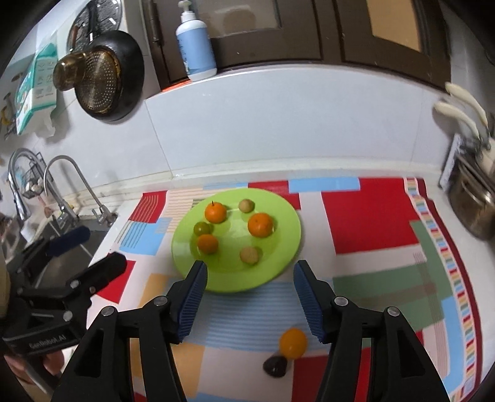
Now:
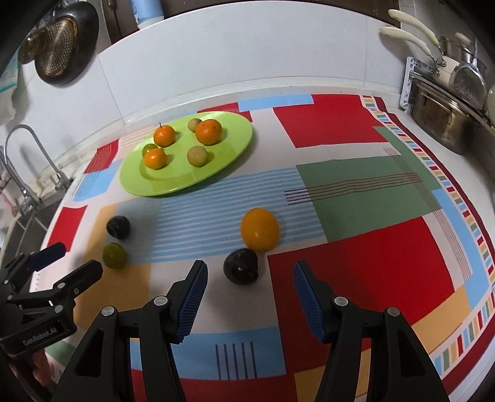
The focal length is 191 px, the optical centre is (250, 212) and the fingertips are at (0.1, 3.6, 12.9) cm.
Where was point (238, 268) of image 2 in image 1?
[273, 369]
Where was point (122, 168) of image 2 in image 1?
[172, 236]
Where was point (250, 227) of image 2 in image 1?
[287, 342]
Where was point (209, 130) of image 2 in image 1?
[261, 227]
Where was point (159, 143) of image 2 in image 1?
[210, 220]
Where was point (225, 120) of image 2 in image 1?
[276, 207]
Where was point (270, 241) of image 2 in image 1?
[298, 354]
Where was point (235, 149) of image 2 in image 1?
[283, 251]
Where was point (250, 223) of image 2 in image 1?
[288, 339]
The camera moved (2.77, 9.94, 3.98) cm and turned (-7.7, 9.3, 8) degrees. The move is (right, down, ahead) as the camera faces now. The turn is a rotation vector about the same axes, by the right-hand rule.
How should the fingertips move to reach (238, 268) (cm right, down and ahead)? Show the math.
Match in image 1: (273, 369)
Lens distortion: too large to triangulate
Depth ≈ 13.1 cm
Right of the camera = (x - centre x) * depth / focal length = (238 - 250) * 13.1 / 191 = -0.8 cm
Down from the camera = (y - centre y) * depth / focal length = (268 - 212) * 13.1 / 191 = 3.8 cm
From the fingertips = (right, down, depth) - fingertips = (-0.8, 3.8, 13.1) - (0.1, 3.6, 12.9) = (-0.9, 0.2, 0.2) cm
Would the fingertips close on that exact spot? yes
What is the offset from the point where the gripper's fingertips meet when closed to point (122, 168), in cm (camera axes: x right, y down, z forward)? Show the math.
Match in image 1: (172, 236)
Lens distortion: too large to triangulate
Depth ≈ 24.9 cm
Right of the camera ≈ -20.4 cm
Down from the camera ≈ -7.0 cm
From the fingertips = (right, down, depth) - fingertips = (-20.4, -7.0, 24.9) - (0.1, 3.6, 12.9) = (-20.5, -10.6, 12.0) cm
Would the fingertips close on that exact spot? no
